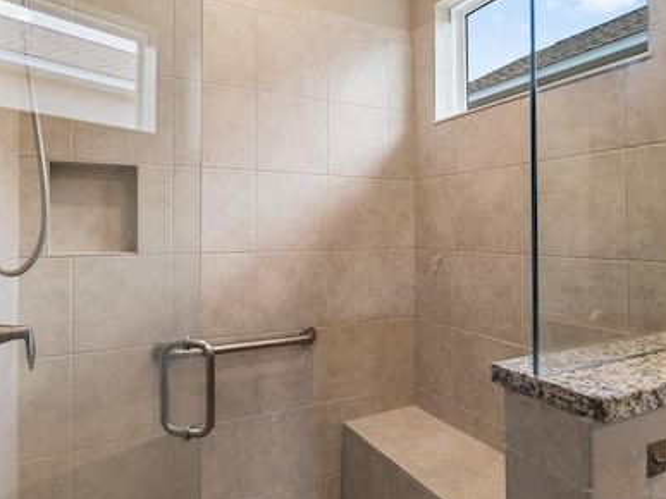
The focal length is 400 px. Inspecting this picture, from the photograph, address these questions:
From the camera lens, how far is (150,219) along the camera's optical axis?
1296 mm

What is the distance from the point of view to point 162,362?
1.30m

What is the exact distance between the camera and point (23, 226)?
1.07 m

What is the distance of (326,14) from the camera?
184cm

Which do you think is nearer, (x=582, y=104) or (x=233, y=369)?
(x=582, y=104)

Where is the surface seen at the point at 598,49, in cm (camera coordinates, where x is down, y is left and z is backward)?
(-51, -66, -106)

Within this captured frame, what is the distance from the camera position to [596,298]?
35.0 inches

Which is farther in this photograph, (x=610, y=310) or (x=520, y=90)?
(x=520, y=90)

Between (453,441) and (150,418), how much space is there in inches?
49.9

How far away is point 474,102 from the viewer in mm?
1958

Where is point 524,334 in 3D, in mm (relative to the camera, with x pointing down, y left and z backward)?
(322, -717, -1617)

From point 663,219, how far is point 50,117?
1622 mm

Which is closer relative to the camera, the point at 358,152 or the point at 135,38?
the point at 135,38

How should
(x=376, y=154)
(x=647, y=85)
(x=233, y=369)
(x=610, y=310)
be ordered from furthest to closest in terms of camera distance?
1. (x=376, y=154)
2. (x=233, y=369)
3. (x=647, y=85)
4. (x=610, y=310)

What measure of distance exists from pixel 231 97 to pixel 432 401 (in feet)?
5.54

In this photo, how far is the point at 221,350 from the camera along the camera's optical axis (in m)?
1.57

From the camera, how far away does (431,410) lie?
2038 millimetres

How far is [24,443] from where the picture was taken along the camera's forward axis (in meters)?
1.09

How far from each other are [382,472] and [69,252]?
1.45 metres

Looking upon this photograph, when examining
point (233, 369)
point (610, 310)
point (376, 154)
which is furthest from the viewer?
point (376, 154)

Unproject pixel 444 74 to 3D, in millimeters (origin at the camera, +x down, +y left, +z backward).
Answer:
(-866, -536, -2013)

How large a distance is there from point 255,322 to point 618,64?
1.46 meters

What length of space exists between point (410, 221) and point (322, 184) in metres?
0.54
